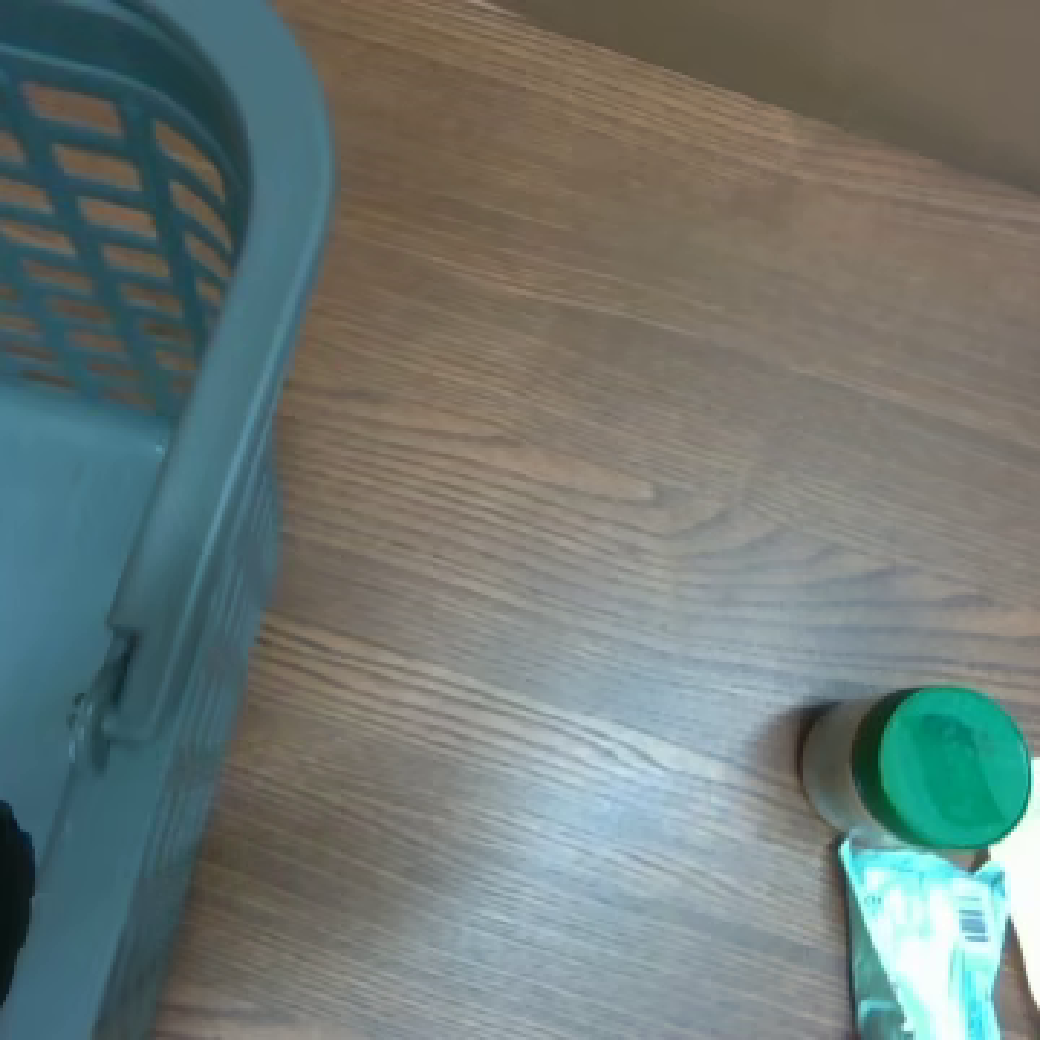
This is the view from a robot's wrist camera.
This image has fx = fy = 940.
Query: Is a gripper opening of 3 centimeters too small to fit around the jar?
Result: Yes.
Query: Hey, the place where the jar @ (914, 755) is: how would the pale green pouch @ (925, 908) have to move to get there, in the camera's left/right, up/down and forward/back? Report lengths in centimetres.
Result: 2.4 centimeters to the left / 8.0 centimeters up / 4.4 centimeters back.
